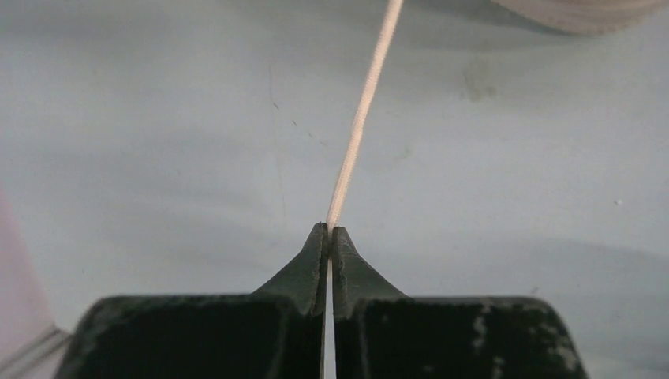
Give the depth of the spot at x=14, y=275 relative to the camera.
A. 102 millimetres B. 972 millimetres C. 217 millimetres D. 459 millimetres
D.
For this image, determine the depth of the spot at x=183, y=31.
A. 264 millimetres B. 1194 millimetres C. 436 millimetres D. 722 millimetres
A.
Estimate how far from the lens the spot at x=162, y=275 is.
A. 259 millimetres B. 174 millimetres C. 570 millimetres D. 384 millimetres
D.
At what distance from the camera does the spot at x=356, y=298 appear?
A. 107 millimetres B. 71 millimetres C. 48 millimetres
B.
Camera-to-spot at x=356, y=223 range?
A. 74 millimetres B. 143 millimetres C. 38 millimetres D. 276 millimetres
D.
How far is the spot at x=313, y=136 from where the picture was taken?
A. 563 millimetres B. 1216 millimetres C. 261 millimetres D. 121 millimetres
C.
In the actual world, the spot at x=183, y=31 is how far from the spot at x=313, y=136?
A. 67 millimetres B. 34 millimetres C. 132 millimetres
C.
